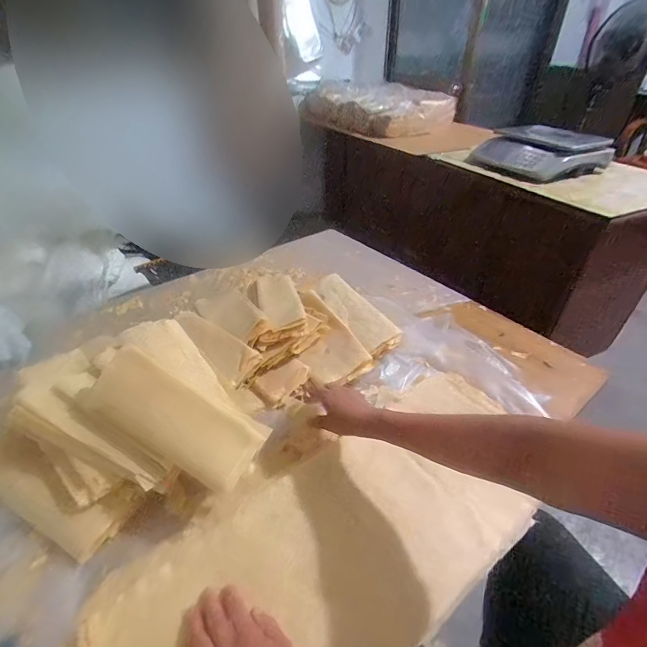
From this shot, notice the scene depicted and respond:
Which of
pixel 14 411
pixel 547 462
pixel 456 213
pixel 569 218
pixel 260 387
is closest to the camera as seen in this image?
pixel 547 462

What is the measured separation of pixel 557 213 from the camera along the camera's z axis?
1.151m

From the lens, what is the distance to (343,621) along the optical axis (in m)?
0.464

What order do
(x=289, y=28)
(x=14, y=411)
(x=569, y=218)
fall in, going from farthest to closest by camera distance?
(x=289, y=28), (x=569, y=218), (x=14, y=411)

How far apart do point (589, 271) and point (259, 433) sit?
1.550 m

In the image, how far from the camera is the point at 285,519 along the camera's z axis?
53.8 centimetres

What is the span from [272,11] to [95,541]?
2543 millimetres

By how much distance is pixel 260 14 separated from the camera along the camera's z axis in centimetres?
204.4

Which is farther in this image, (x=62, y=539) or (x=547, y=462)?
(x=62, y=539)

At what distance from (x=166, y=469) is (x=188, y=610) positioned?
178 mm

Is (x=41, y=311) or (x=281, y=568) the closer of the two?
(x=281, y=568)

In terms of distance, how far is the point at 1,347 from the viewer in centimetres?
114.9

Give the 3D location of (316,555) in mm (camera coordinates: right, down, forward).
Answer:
(-10, 325, 508)

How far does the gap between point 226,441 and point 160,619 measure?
0.218 metres

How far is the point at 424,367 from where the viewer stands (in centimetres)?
80.6

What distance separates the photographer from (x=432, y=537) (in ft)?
1.769

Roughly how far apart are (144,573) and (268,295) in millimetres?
570

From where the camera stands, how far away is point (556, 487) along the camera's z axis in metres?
0.398

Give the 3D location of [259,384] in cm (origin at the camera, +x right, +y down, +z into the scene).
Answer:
(-13.3, 12.5, 74.7)

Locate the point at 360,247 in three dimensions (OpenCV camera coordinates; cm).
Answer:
(13.4, -27.1, 130.3)

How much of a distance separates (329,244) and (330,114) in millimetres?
1132

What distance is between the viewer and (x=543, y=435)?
0.408m
